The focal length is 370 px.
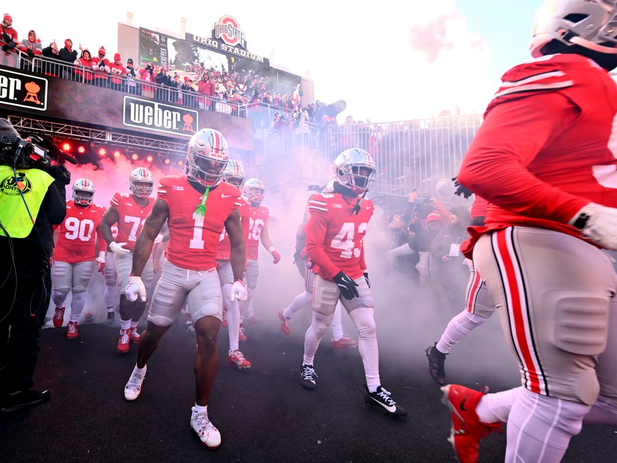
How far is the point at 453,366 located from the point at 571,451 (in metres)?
1.88

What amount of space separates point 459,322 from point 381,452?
5.26 ft

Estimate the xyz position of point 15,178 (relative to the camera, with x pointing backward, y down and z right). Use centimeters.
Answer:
(-333, -48, -263)

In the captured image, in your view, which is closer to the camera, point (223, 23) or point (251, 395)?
point (251, 395)

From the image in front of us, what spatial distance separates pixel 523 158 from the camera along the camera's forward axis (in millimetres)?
1349

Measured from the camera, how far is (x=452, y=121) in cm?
1134

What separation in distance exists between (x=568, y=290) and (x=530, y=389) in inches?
17.4

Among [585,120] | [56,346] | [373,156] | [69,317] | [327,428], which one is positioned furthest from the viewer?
[373,156]

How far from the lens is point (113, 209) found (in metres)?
5.71

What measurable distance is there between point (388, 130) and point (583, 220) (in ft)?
39.7

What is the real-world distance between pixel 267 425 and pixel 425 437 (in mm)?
1278

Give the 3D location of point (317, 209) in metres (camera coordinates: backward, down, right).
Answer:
(-3.85, -0.23, 0.09)

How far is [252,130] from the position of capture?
15225 millimetres

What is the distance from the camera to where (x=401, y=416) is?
327 centimetres

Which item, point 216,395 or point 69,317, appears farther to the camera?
point 69,317

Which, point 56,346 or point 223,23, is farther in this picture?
point 223,23

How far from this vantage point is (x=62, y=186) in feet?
12.4

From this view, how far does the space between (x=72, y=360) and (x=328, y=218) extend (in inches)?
143

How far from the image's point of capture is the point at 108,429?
2.98 m

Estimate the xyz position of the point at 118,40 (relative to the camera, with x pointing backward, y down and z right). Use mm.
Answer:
(-23445, -12036, -12000)

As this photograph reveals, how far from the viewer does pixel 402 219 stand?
8530mm

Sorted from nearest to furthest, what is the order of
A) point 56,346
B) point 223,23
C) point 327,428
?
point 327,428 < point 56,346 < point 223,23

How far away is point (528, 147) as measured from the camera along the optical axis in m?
1.35
